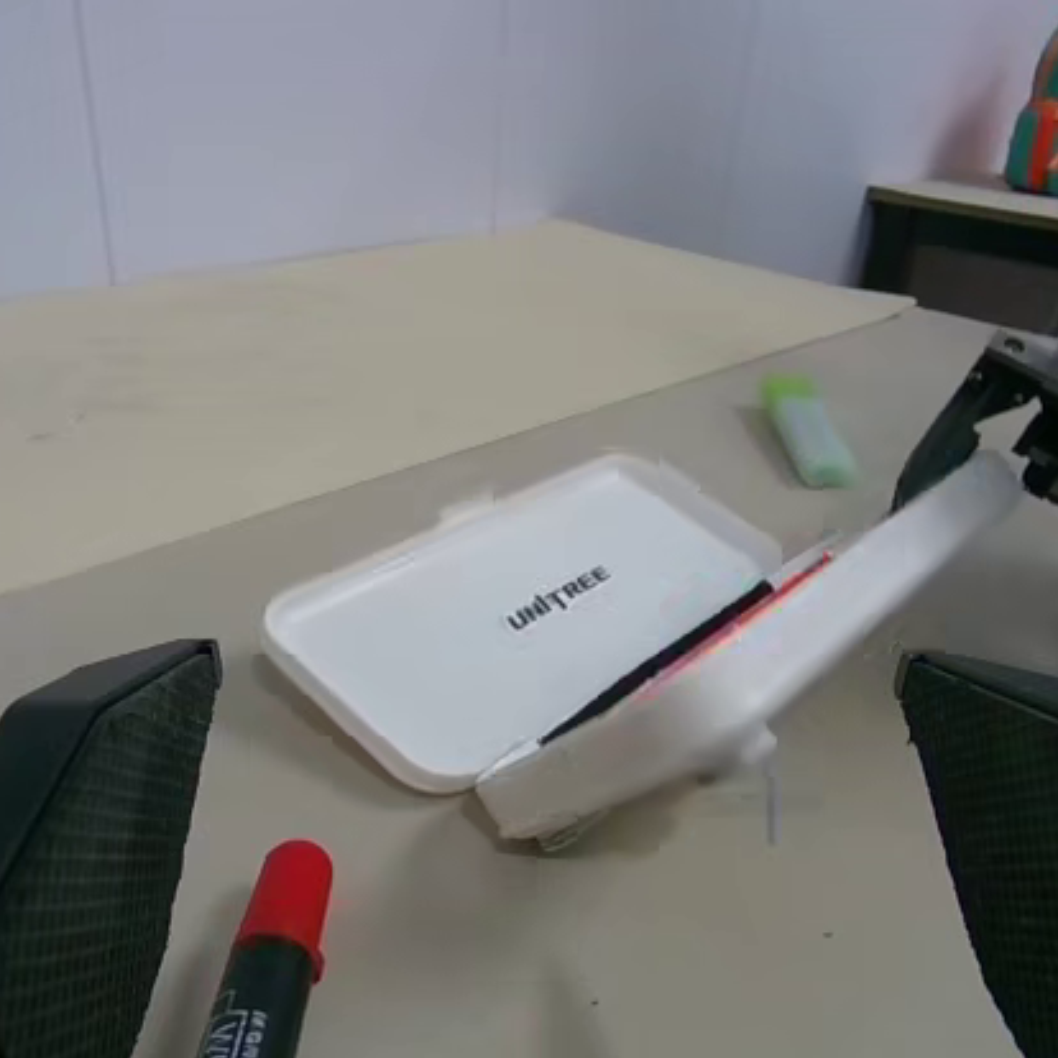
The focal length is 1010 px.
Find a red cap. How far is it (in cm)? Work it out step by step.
Pixel: (287, 905)
Edge pixels: (253, 888), (323, 914)
Size in pixels = sqrt((323 - 253)^2 + (914 - 888)^2) = 75 px
Actual size ≈ 1.6 cm
Distance = focal length * actual size / size in pixels = 1010 * 1.6 / 75 = 21.5 cm
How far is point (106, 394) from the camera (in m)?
0.511
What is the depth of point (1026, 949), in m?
0.080
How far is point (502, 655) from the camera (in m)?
0.318
